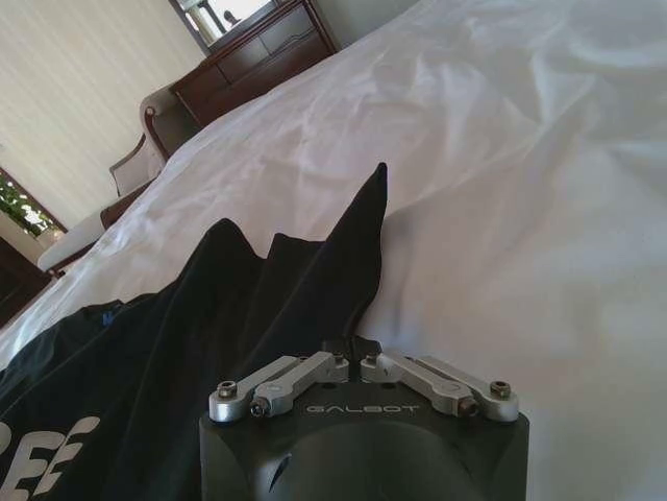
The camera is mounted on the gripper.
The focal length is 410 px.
viewer distance to the black fabric @ column 210, row 346 ... 0.30 meters.
distance between the black fabric @ column 210, row 346 and pixel column 43, row 184 ... 4.53 meters.
distance camera to pixel column 512, row 84 ... 0.40 meters.
pixel column 245, row 96 camera depth ... 2.90 meters.
pixel column 248, row 70 depth ... 2.81 meters.
depth of pixel column 179, row 114 ... 3.12 meters.
pixel column 43, row 184 z-depth ... 3.90 meters.
